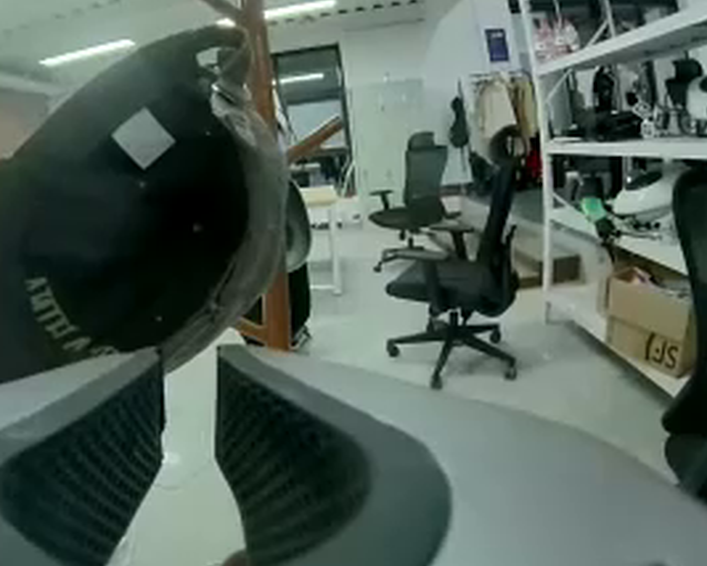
Given pixel (305, 30) and pixel (499, 374), the farther one from the lens is pixel (305, 30).
Ranking pixel (48, 305) and pixel (393, 88) by depth, the farther comes out as pixel (393, 88).
Measured from the camera, pixel (321, 96) is 5.0 metres away.
In the real scene, pixel (305, 30) and pixel (178, 22) are separated by 1.8 metres, point to point.
The straight-line distance between pixel (321, 96) and pixel (17, 279) is 5.5 metres.
Measured from the camera, pixel (178, 22) is 3.6 metres away.
